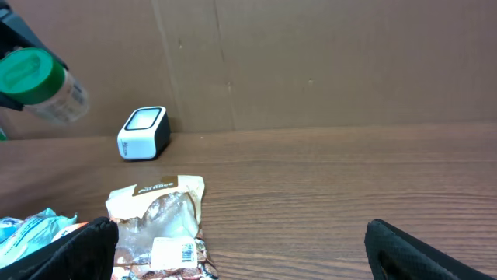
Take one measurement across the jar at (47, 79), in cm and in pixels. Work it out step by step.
Actual size ≈ 7.0 cm
Edges: (27, 110), (59, 63)
Size in the image = √((59 - 27)² + (110 - 63)²) = 57 px
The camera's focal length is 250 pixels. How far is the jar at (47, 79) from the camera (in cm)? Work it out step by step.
Distance = focal length × actual size / size in the image = 250 × 7.0 / 57 = 30.7 cm
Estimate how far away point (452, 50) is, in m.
0.491
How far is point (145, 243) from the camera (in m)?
0.295
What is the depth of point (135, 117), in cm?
59.8
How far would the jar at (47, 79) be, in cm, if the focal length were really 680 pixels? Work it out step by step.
Distance = focal length × actual size / size in the image = 680 × 7.0 / 57 = 83.5 cm
